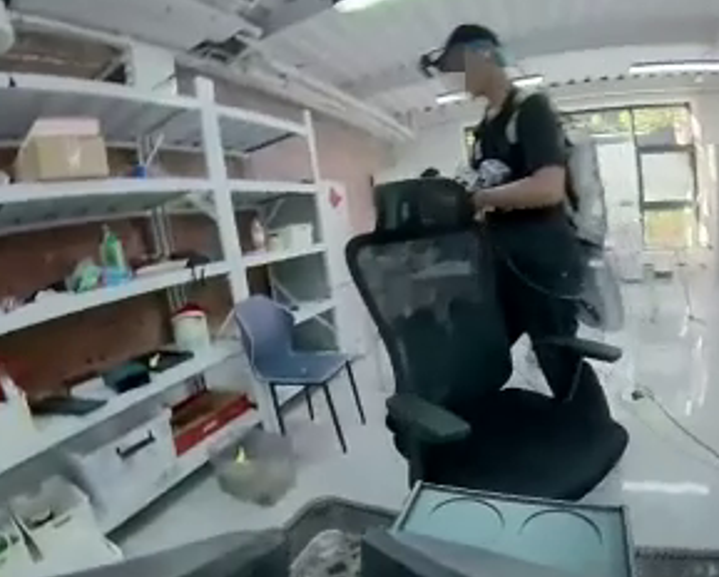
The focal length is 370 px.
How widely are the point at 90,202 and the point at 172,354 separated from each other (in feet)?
2.647

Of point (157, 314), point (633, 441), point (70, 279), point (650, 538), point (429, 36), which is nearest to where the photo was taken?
point (650, 538)

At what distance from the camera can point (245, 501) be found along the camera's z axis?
1440mm

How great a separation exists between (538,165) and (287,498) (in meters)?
1.586

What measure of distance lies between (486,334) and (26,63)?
2541 millimetres

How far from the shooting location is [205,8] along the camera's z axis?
1.884 m

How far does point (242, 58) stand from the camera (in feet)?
8.369

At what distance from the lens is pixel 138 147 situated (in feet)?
6.363

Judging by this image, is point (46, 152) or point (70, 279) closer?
point (46, 152)

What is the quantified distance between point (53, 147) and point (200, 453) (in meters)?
1.460

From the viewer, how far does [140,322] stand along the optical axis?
2.012m

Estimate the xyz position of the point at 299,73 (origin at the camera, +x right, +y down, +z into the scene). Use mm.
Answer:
(-469, -1821, 2976)

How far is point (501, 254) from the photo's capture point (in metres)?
1.161

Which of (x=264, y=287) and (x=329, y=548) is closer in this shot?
(x=329, y=548)

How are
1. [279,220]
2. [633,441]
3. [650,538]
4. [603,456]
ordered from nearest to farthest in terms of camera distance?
1. [603,456]
2. [650,538]
3. [633,441]
4. [279,220]

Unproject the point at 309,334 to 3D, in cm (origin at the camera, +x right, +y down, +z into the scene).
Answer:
(-38.8, 35.6, 288.4)

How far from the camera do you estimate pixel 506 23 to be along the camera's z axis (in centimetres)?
317.2

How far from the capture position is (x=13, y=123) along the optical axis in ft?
3.916

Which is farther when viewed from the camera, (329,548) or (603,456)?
(603,456)

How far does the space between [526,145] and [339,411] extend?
1754 millimetres

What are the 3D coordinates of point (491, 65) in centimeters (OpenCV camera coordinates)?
(44.9, -76.0, 118.5)

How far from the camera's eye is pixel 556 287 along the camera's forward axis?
109.3 cm

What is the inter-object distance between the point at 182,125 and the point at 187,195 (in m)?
0.440
